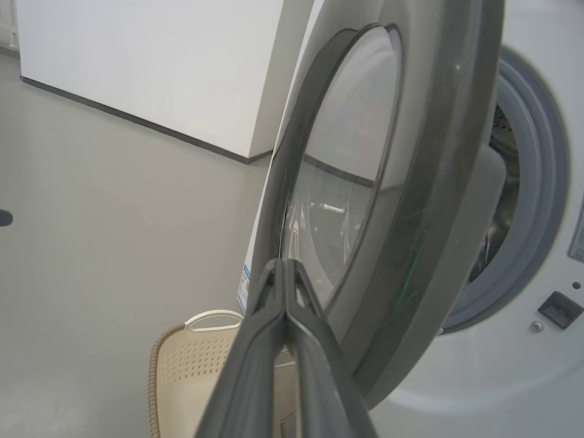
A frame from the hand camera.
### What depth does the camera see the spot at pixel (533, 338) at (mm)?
217

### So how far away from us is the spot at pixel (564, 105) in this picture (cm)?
20.3

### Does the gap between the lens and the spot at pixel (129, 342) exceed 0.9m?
No.

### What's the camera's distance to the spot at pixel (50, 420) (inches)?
15.6

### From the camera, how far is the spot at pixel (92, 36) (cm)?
147.9

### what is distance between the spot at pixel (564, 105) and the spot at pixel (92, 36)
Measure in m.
1.990

